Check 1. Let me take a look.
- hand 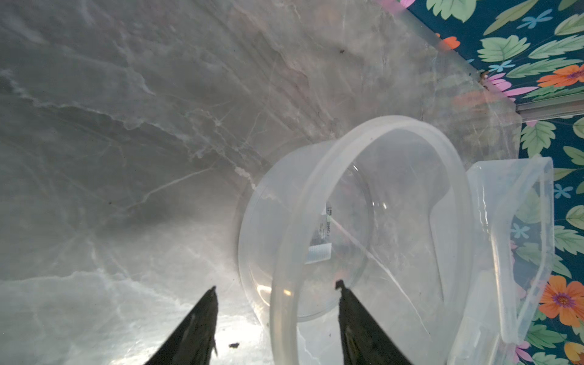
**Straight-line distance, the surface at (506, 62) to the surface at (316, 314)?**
459mm

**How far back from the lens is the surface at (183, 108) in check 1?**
123mm

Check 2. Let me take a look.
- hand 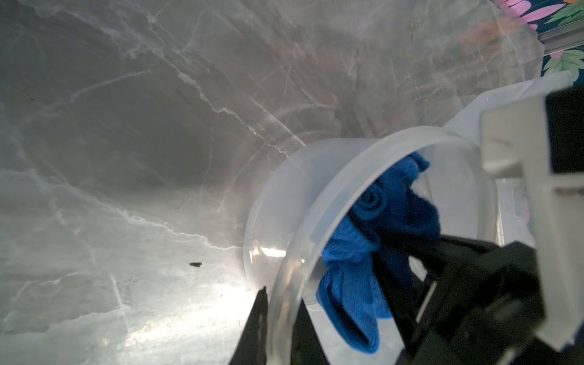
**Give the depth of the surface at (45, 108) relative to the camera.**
105mm

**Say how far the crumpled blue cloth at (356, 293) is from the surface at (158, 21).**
202mm

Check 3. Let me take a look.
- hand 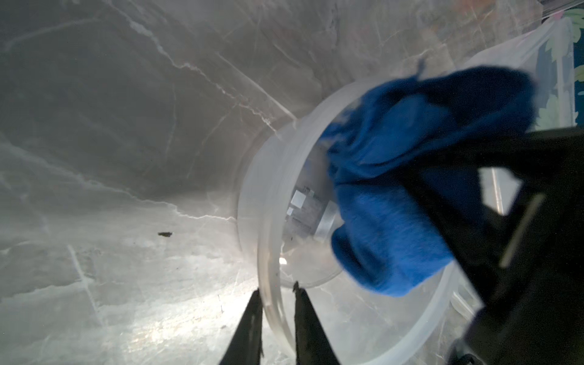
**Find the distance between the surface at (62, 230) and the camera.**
111mm

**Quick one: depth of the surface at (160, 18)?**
122mm

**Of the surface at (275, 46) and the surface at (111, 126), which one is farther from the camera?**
the surface at (275, 46)

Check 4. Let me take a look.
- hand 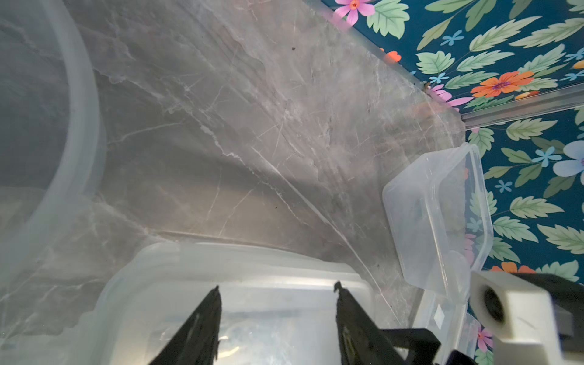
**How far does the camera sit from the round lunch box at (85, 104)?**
129mm

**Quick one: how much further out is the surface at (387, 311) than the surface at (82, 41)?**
163mm

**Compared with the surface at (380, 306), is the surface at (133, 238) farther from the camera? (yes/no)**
no

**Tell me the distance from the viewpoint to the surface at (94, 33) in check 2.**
110mm

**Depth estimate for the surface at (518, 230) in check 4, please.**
467mm

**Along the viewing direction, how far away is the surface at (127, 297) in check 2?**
127mm

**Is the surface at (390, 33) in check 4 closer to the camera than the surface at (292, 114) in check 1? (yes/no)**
no

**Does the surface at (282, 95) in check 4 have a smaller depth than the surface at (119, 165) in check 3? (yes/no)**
no

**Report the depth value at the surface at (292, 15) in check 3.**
158mm

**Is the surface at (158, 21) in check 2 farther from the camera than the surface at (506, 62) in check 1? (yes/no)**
no

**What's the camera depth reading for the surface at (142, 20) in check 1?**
111mm

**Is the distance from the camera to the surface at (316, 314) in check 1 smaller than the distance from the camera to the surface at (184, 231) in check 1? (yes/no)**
no

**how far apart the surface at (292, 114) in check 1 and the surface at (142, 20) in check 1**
102mm

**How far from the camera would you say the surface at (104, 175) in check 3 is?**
117mm

